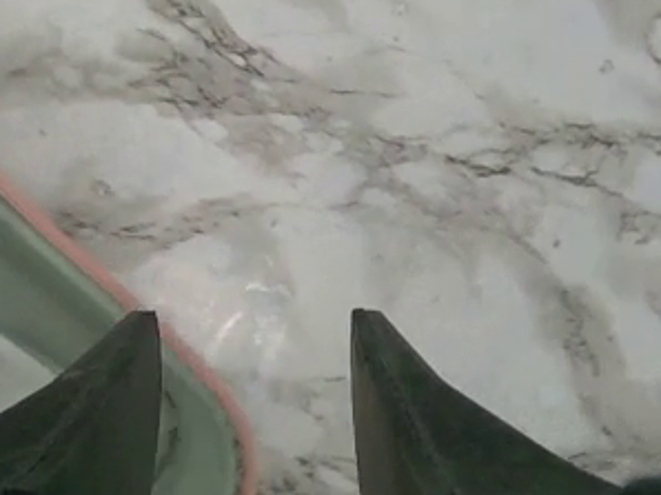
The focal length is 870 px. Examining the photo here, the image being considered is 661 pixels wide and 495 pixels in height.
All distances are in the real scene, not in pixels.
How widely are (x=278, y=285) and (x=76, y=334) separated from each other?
3.15 inches

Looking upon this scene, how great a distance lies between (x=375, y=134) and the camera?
1.141 feet

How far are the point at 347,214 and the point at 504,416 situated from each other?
0.350ft

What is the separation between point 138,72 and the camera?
313 mm

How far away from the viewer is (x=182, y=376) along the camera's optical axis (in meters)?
0.235

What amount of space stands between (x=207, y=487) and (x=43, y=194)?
0.407 feet

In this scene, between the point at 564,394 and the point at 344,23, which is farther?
the point at 564,394

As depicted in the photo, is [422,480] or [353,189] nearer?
[422,480]

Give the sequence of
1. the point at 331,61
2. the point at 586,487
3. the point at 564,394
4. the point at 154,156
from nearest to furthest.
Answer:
the point at 586,487, the point at 154,156, the point at 331,61, the point at 564,394

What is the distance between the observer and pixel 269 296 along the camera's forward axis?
0.327 m

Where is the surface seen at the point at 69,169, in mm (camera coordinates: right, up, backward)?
(-92, 27, -302)

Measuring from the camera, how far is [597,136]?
0.389m

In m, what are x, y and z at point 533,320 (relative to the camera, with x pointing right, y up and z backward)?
(0.085, -0.030, -0.370)

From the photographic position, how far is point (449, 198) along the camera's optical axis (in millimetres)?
358

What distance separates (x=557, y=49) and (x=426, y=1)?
0.215ft

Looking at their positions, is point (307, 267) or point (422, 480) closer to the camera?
point (422, 480)

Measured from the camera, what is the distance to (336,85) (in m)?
0.342

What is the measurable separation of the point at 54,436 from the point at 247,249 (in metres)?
0.234

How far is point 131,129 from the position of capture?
1.020 ft

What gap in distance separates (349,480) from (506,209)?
0.128m

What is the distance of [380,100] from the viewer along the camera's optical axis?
34.9cm

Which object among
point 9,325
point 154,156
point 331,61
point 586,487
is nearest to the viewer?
point 586,487

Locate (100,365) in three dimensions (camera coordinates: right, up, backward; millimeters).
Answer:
(-31, -16, -117)
